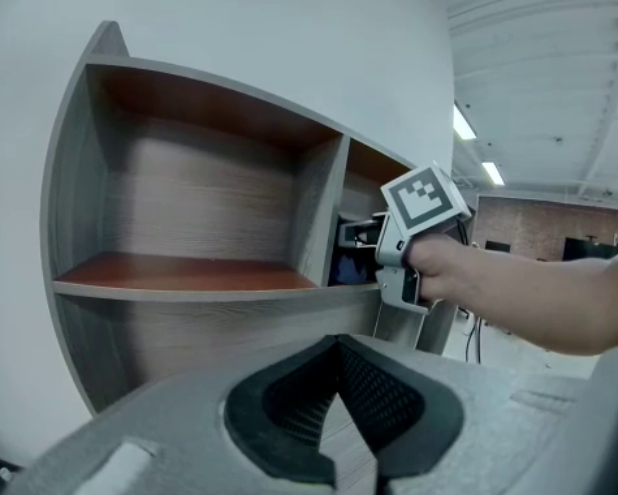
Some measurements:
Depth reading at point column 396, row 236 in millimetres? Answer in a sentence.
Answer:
The scene depth at point column 396, row 236 is 191 millimetres.
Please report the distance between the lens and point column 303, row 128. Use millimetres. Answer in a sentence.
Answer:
The distance between the camera and point column 303, row 128 comes out to 233 millimetres.
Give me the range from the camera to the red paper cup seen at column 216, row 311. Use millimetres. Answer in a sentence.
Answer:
I can't find the red paper cup in this picture.
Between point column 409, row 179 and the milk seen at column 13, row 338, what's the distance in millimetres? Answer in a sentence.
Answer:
I can't see the milk here.
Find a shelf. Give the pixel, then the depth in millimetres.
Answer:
column 186, row 274, 231 millimetres
